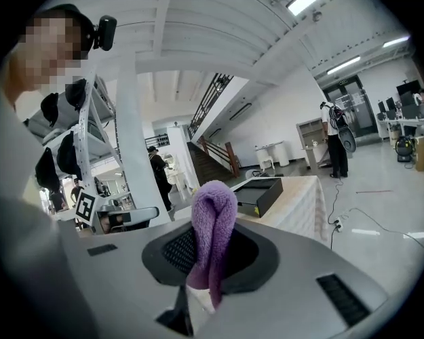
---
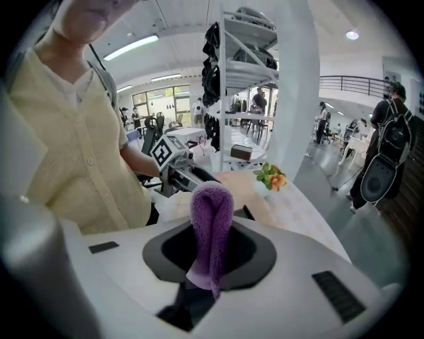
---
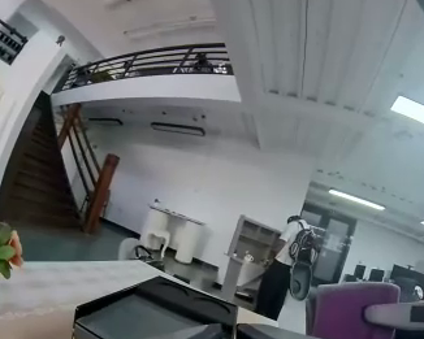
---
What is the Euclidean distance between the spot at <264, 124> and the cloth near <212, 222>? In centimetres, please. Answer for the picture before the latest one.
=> 344.7
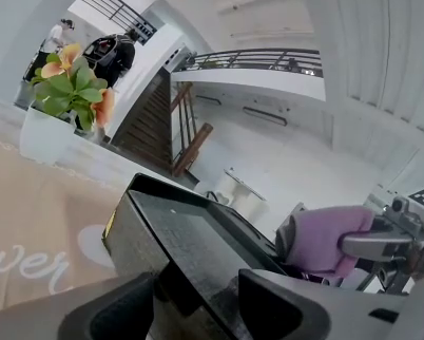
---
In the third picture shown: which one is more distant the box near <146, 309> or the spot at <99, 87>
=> spot at <99, 87>
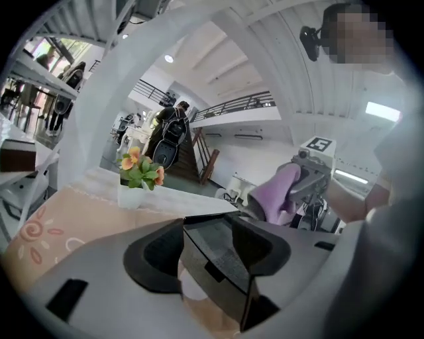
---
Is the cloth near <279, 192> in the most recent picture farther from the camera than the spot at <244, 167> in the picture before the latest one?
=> No
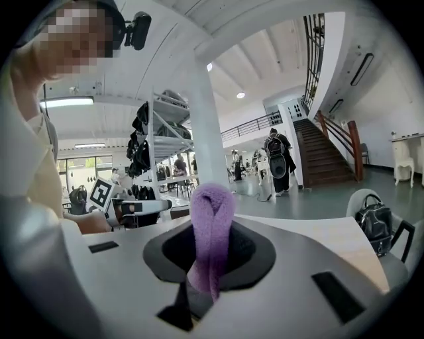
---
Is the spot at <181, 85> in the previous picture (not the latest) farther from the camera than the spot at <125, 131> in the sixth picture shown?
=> Yes
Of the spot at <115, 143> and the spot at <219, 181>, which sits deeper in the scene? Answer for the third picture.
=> spot at <115, 143>
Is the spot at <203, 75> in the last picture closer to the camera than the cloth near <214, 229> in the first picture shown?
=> No
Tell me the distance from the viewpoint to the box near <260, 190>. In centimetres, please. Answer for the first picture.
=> 47.9
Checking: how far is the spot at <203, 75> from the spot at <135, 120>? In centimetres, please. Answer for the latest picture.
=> 104.2
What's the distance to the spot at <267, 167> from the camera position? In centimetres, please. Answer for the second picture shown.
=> 30.9
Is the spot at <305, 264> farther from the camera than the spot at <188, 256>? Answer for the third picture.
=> No
